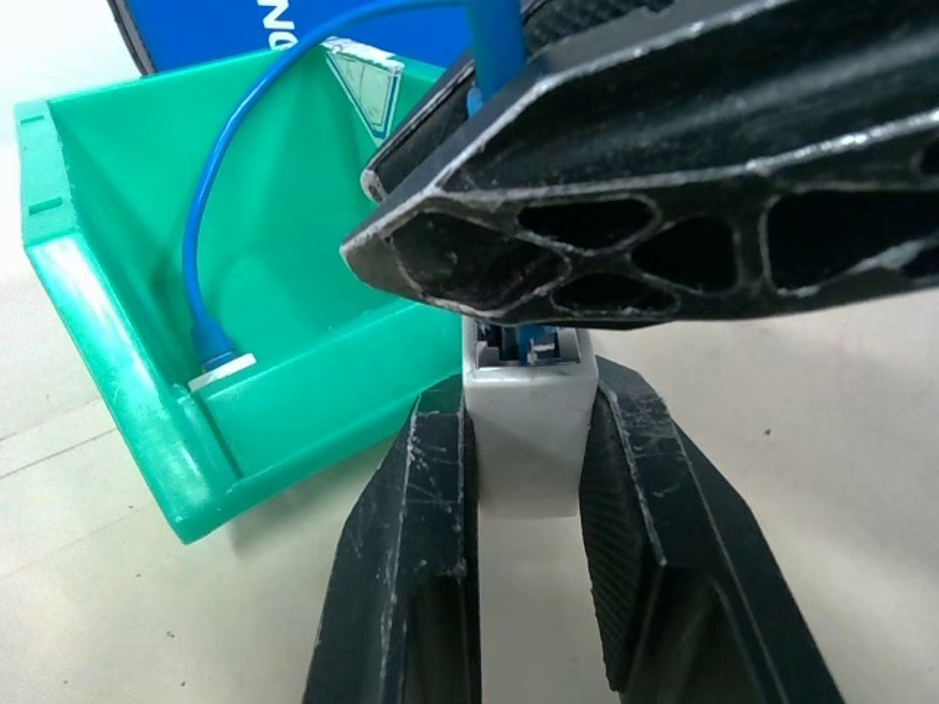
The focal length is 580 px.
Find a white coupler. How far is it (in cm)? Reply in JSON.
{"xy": [528, 426], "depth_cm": 7.9}
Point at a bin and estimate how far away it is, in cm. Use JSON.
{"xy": [110, 338], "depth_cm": 11.0}
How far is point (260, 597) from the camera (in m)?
0.122
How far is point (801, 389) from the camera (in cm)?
15.6
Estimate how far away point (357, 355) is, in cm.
12.3
